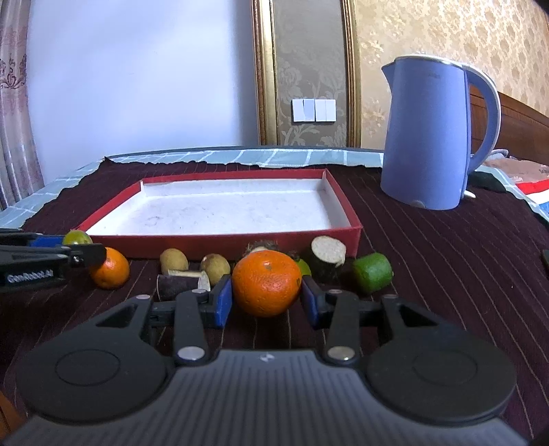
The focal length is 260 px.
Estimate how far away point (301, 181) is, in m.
0.391
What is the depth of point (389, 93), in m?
0.924
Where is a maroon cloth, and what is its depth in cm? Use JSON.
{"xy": [429, 247], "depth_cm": 23.7}
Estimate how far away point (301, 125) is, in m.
0.930
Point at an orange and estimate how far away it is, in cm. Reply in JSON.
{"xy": [267, 287], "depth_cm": 12.4}
